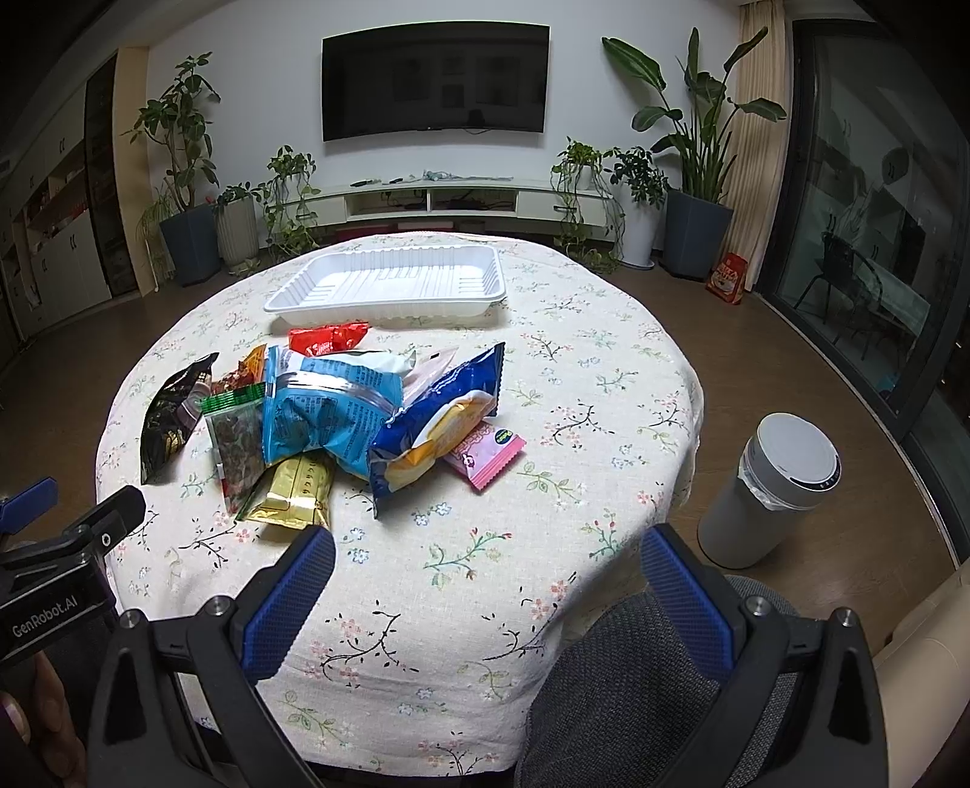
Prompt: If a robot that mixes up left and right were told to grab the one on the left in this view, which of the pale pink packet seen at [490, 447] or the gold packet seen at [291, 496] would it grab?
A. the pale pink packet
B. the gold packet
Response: A

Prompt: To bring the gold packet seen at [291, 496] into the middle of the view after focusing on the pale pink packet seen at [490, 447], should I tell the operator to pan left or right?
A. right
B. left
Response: B

